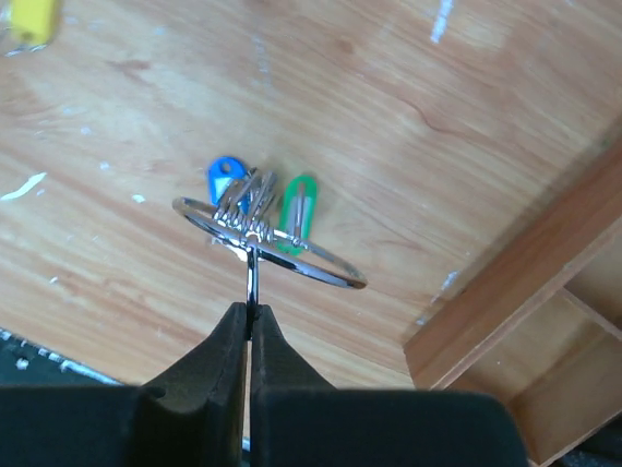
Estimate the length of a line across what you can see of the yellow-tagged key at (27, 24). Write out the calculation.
True size ≈ 2.4 cm
Endpoints: (9, 24), (57, 24)
Apparent size = 57 - 9 = 48 px
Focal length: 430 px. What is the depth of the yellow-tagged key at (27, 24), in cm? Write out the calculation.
Distance = focal length * true size / apparent size = 430 * 2.4 / 48 = 21.5 cm
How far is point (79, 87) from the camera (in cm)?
23.0
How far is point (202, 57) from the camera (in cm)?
21.9
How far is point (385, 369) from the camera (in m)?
0.285
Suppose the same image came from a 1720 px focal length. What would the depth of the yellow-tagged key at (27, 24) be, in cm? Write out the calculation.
Distance = focal length * true size / apparent size = 1720 * 2.4 / 48 = 86.0 cm
